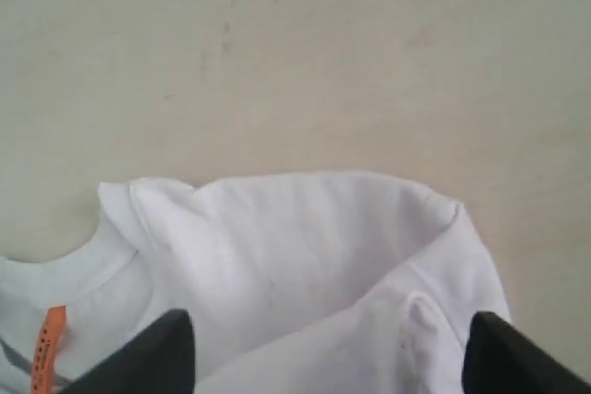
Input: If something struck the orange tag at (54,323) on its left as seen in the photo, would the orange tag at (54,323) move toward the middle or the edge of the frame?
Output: the middle
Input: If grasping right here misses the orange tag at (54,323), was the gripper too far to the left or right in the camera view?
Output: right
